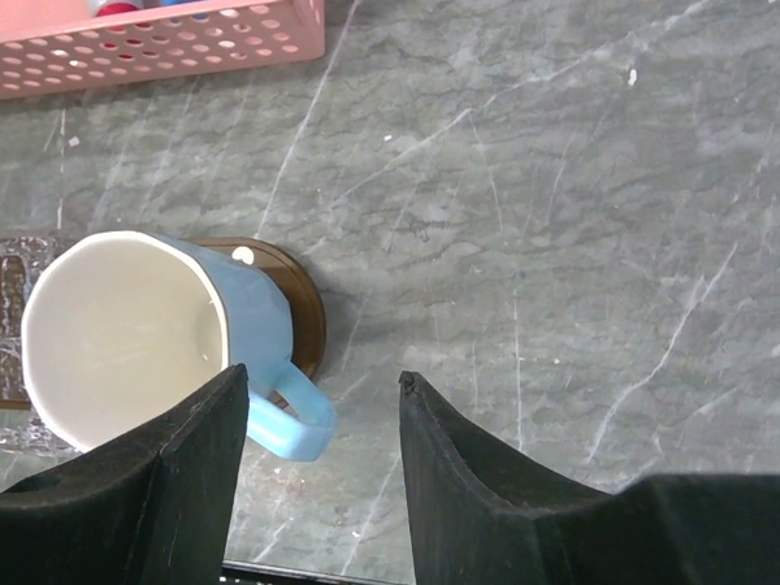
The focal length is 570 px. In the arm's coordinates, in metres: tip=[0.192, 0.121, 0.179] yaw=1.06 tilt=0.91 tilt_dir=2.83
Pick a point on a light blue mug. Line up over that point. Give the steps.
Light blue mug: pixel (118, 338)
Spot straight below the gripper: (409, 346)
Offset right in the picture ≈ -0.108 m
Offset up in the picture ≈ 0.007 m
Picture right, in the arm's axes = (cos(yaw), sin(yaw)) = (cos(1.06), sin(1.06)) = (0.489, 0.872)
Picture up, in the arm's axes = (-sin(yaw), cos(yaw)) = (-0.872, 0.489)
Move = offset right × picture right + offset up × picture up = -0.108 × (0.489, 0.872) + 0.007 × (-0.872, 0.489) = (-0.059, -0.091) m
Goal = tip + move = (0.192, 0.121) + (-0.059, -0.091) = (0.133, 0.030) m
Distance to move = √((-0.059)² + (-0.091)²) = 0.108 m
Lined up already (within 0.02 m)? 0.108 ≥ 0.02, so no
